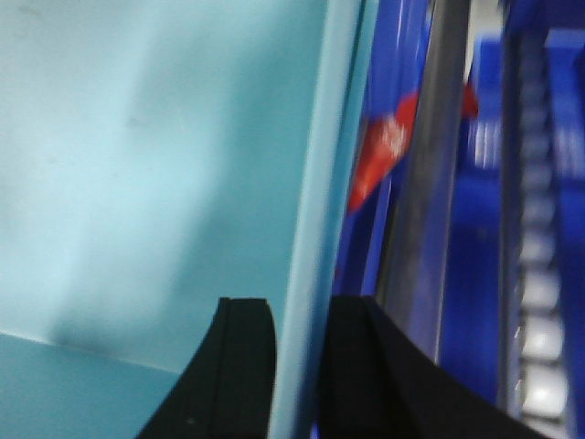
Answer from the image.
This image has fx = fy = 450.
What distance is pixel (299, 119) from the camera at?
~8.9 inches.
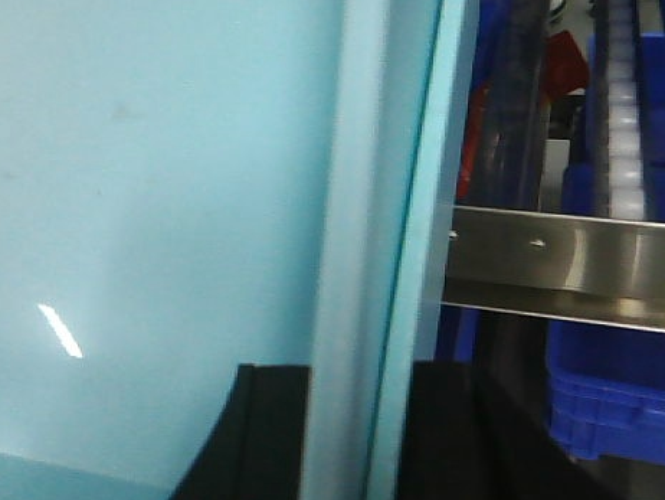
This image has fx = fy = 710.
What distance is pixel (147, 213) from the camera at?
~7.3 inches.
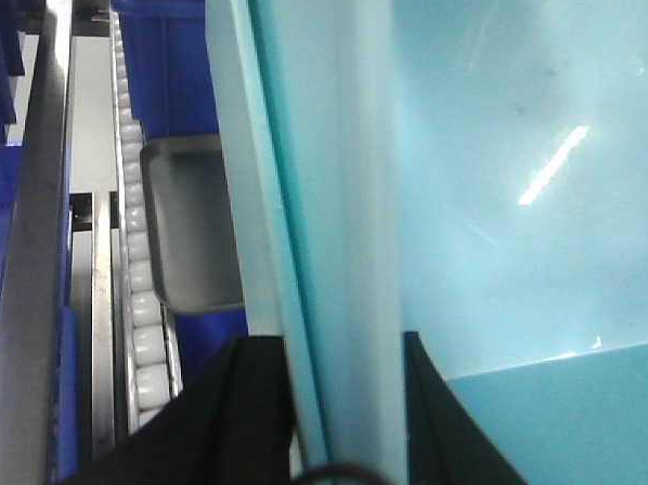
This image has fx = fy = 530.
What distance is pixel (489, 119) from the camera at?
~8.9 inches.
